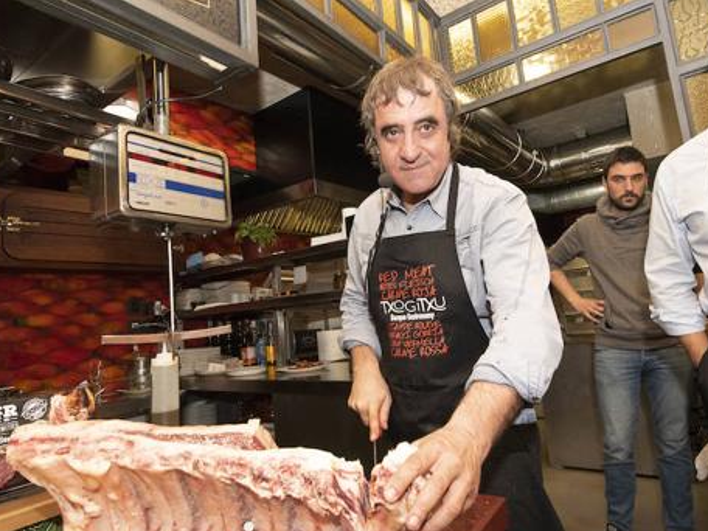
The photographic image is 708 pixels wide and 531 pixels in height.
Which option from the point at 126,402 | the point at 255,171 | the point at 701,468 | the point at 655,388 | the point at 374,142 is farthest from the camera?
the point at 255,171

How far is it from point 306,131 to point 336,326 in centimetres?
158

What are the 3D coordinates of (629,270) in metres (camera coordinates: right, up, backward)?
(1.47, -0.03, -2.42)

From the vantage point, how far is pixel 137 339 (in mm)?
1299

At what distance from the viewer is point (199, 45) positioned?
1595mm

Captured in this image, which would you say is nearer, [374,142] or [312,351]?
[374,142]

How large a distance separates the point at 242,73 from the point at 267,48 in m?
0.82

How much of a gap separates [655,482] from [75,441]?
3821 millimetres

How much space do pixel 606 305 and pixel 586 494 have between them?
61.6 inches

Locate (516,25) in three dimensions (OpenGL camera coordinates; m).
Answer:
(1.18, 1.73, -3.35)

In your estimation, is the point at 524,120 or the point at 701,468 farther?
the point at 524,120

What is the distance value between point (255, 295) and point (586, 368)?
8.82ft

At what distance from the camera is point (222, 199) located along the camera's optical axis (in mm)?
1828

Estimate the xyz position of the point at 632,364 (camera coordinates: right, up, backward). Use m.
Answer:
(1.43, -0.51, -2.33)

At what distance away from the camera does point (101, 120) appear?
1.59m

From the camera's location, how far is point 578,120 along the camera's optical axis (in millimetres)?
5196

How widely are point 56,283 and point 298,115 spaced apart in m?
2.19

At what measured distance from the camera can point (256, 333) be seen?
11.6ft

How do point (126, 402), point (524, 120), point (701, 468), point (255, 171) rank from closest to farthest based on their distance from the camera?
point (126, 402) < point (701, 468) < point (255, 171) < point (524, 120)

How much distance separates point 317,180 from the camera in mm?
3640

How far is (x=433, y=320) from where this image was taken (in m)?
1.27

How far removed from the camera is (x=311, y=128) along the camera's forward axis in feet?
12.2

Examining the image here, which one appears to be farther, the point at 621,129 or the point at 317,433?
the point at 621,129
